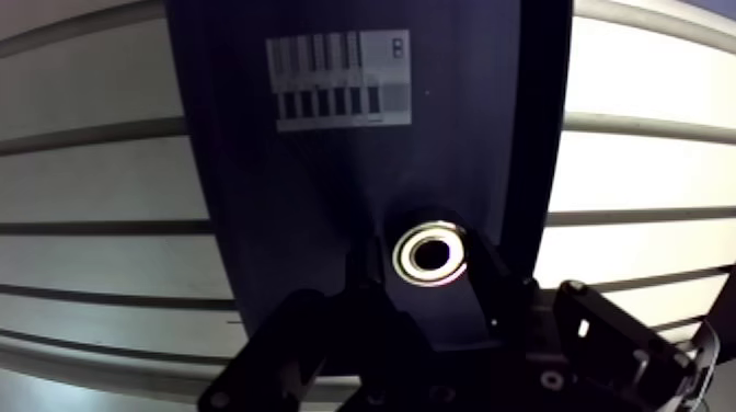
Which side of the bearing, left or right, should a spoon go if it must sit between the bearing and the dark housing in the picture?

Left.

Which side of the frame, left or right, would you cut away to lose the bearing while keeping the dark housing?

Right.

